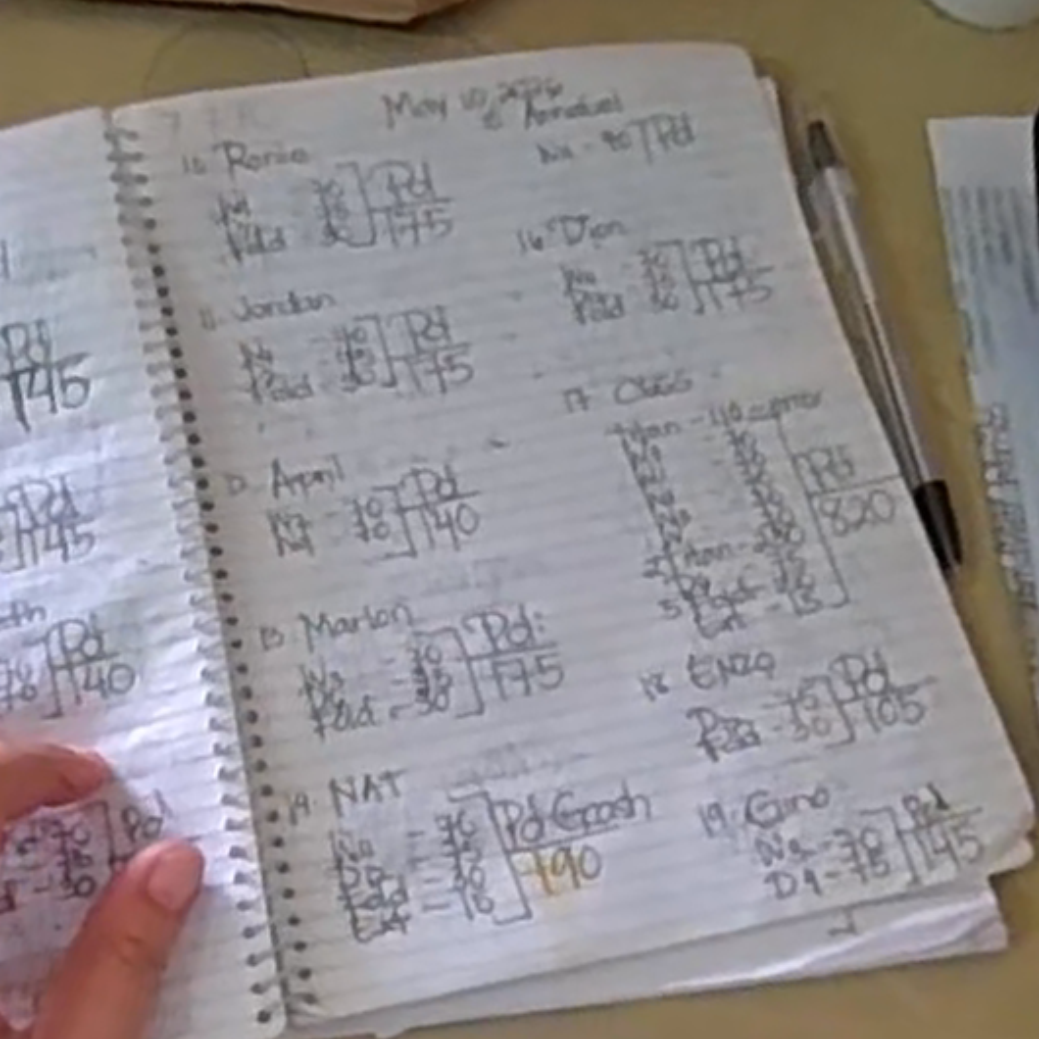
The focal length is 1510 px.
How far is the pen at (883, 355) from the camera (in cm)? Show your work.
Edge pixels: (805, 121), (950, 578)
Physical size across the line of sight ≈ 13.1 cm
Apparent size = √((950 - 805)² + (578 - 121)²) = 479 px
Depth = focal length × physical size / apparent size = 1510 × 13.1 / 479 = 41.3 cm
